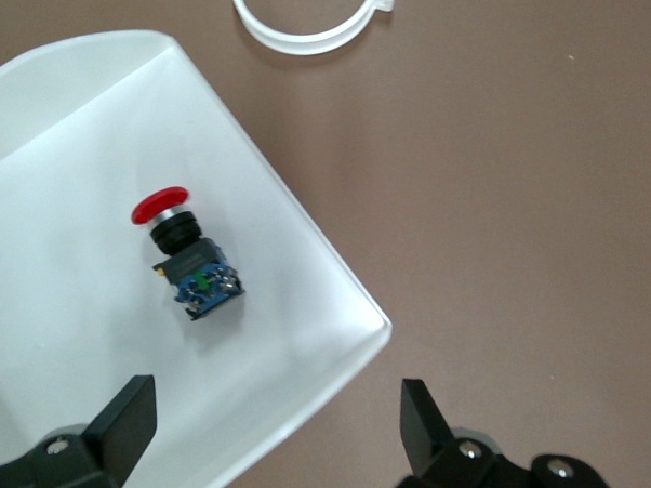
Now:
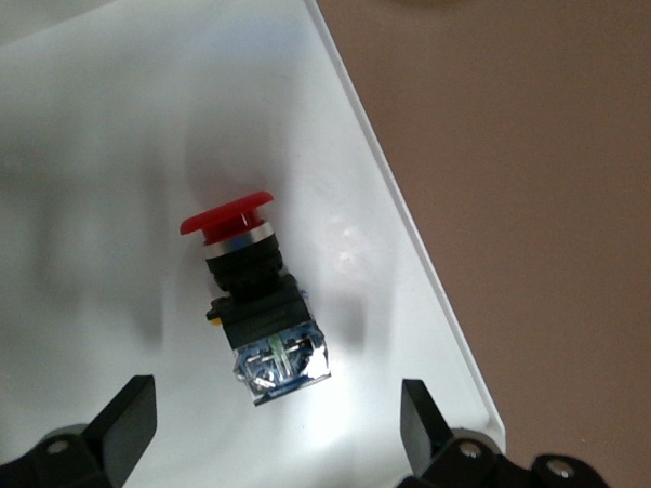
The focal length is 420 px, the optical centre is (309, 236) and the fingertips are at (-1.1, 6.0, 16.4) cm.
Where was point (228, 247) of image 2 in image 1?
[158, 220]
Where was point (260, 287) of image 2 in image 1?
[183, 242]
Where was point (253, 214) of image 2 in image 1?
[173, 200]
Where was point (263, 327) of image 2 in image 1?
[187, 266]
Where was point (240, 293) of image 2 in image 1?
[171, 249]
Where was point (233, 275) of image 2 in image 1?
[163, 237]
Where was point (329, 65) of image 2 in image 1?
[219, 112]
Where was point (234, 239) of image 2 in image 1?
[160, 215]
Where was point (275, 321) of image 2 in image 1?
[195, 261]
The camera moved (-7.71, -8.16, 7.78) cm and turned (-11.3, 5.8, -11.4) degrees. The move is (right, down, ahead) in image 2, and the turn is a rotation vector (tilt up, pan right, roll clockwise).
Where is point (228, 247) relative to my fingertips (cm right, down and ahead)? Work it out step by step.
Same point in image 1: (158, 220)
Lens distortion: small
Without the rotation = (158, 220) rotated by (11.3, -5.8, 11.4) degrees = (117, 96)
Shift in y = 96 - 247 = -151 px
Pixels from centre = 96 - 236 = -140 px
Depth = (focal length * move down - pixels from centre * move ahead) / shift = (420 * (-8.16) - (-140) * 7.78) / (-151) = (-3427.2 - (-1089.2)) / (-151) = -2338 / (-151) = 15.5 cm
Right of the camera = (x - centre x) * depth / focal length = (228 - 309) * 15.5 / 420 = -3.0 cm
Down from the camera = (y - centre y) * depth / focal length = (247 - 236) * 15.5 / 420 = 0.4 cm
Offset = (right, down, depth) - fingertips = (-3.0, 0.4, 15.5) - (-1.1, 6.0, 16.4) = (-1.9, -5.6, -0.9) cm
Between the fingers? no
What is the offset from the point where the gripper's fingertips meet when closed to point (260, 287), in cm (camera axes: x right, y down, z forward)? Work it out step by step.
Same point in image 1: (183, 242)
Lens distortion: small
Without the rotation = (183, 242) rotated by (11.3, -5.8, 11.4) degrees = (142, 126)
Shift in y = 126 - 287 = -161 px
Pixels from centre = 126 - 236 = -110 px
Depth = (focal length * move down - pixels from centre * move ahead) / shift = (420 * (-8.16) - (-110) * 7.78) / (-161) = (-3427.2 - (-855.8)) / (-161) = -2571.4 / (-161) = 16.0 cm
Right of the camera = (x - centre x) * depth / focal length = (260 - 309) * 16.0 / 420 = -1.9 cm
Down from the camera = (y - centre y) * depth / focal length = (287 - 236) * 16.0 / 420 = 1.9 cm
Offset = (right, down, depth) - fingertips = (-1.9, 1.9, 16.0) - (-1.1, 6.0, 16.4) = (-0.8, -4.1, -0.4) cm
Between the fingers? no
